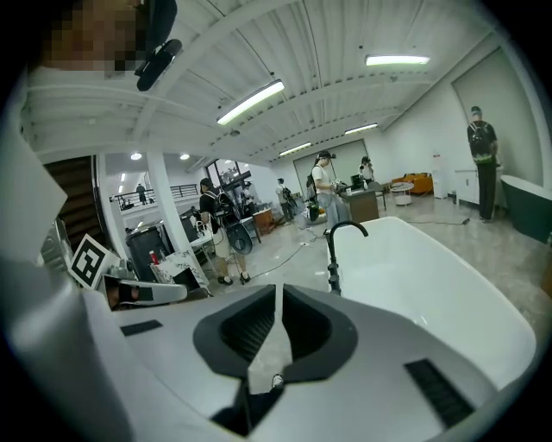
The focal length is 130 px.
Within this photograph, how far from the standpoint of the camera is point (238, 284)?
1.84 m

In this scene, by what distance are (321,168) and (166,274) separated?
2535 millimetres

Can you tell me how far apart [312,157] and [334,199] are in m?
3.73

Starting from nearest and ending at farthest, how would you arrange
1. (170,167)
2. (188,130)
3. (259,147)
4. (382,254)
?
1. (382,254)
2. (188,130)
3. (259,147)
4. (170,167)

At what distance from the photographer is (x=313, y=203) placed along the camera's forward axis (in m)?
2.18

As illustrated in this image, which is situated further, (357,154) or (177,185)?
(177,185)

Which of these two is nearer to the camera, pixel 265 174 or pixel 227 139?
pixel 227 139

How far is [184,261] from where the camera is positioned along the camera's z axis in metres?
1.44

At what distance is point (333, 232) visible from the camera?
667mm

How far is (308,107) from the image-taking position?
2.42m

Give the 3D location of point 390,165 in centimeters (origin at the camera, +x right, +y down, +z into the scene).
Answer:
(416.4, -215.5, 380.4)

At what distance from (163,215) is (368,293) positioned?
2799 mm

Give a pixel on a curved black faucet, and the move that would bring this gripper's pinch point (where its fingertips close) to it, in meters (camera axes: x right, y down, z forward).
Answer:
[347, 223], offset (0.334, -0.050, 0.484)

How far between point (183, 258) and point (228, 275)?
76.7cm

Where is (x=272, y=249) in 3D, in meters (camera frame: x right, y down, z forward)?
(-0.146, 0.590, 2.856)

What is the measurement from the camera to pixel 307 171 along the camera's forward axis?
5194 mm

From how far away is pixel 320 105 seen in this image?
2.40 meters

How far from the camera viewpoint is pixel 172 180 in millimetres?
5410
